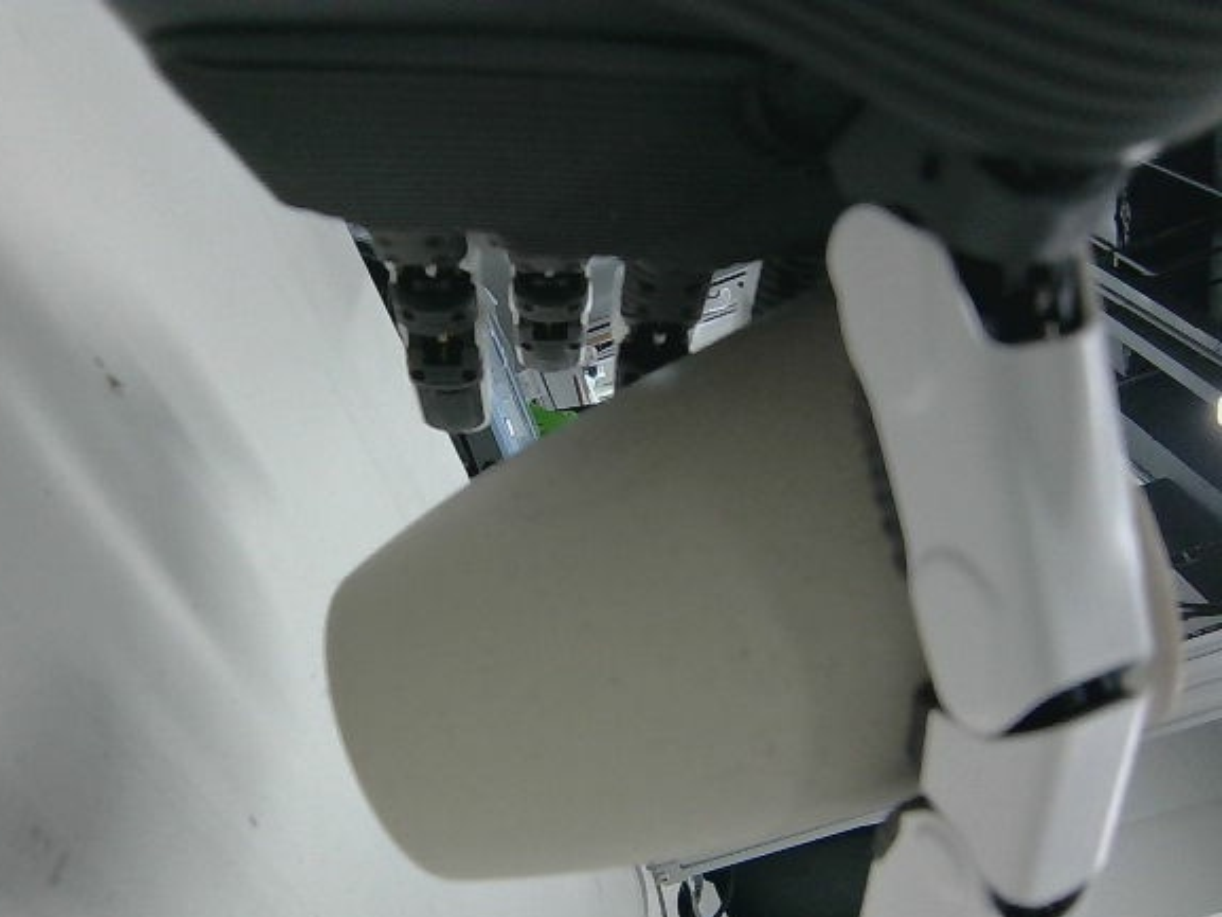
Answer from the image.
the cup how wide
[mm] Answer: It's about 71 mm across.
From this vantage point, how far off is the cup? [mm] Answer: Roughly 110 mm.
